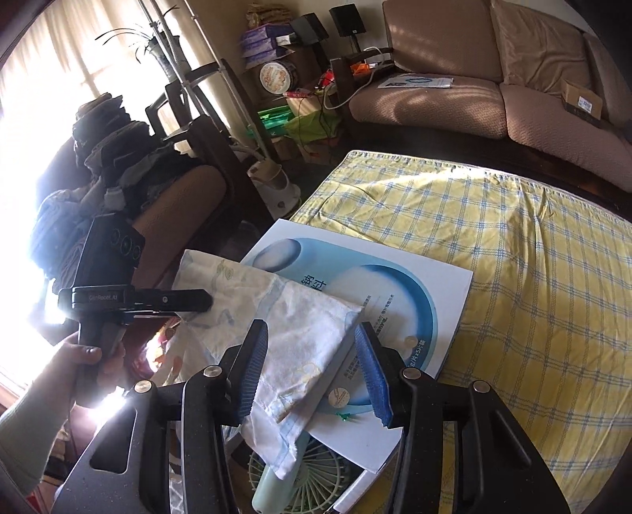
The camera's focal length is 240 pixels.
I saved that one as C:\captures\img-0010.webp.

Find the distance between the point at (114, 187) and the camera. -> approximately 59.1 cm
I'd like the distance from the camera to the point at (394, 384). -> approximately 7.3 cm
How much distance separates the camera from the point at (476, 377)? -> approximately 14.8 cm
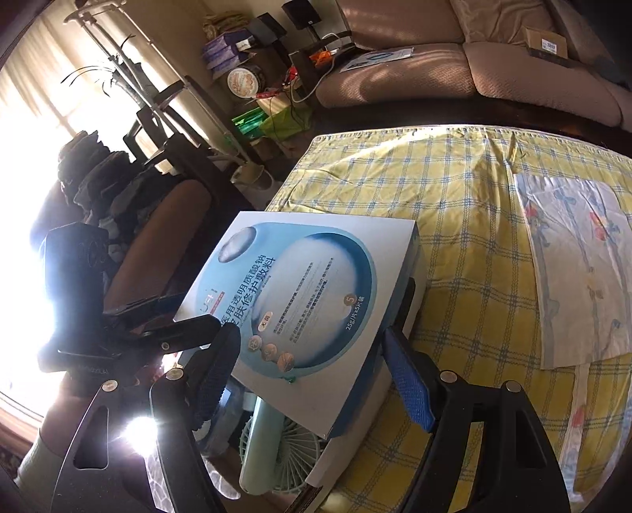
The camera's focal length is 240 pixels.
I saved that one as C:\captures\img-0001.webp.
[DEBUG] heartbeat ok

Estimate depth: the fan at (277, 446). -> approximately 13.9 cm
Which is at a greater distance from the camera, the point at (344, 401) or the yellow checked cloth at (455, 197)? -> the yellow checked cloth at (455, 197)
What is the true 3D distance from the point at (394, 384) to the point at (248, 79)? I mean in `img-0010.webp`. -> approximately 183.7 cm
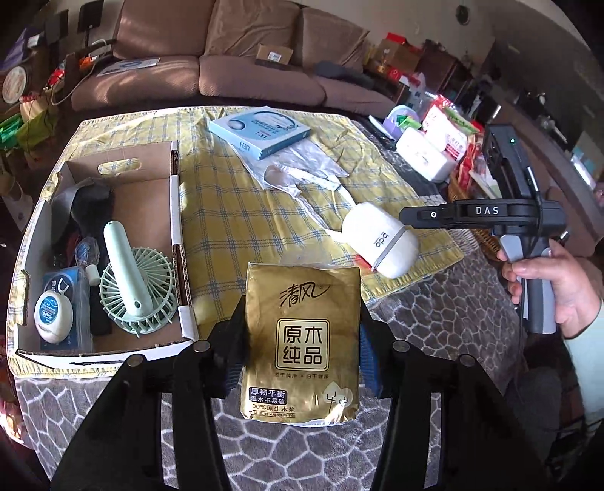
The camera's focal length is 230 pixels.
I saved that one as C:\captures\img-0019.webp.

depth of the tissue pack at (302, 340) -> approximately 9.1 cm
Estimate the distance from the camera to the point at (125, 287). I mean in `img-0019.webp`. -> approximately 14.1 cm
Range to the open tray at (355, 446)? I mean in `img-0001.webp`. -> approximately 13.2 cm
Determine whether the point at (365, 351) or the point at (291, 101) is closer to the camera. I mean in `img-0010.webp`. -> the point at (365, 351)
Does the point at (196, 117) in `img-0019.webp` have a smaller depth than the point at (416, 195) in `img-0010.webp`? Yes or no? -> no
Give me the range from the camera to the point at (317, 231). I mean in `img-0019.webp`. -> approximately 31.9 cm
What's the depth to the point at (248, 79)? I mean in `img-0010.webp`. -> approximately 128.6 cm
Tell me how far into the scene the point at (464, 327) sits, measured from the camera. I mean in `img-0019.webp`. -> approximately 29.8 cm
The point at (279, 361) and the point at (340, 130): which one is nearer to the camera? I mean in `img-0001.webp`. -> the point at (279, 361)
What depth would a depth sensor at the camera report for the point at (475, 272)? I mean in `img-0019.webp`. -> approximately 40.0 cm
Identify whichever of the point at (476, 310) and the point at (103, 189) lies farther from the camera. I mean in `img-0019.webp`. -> the point at (476, 310)
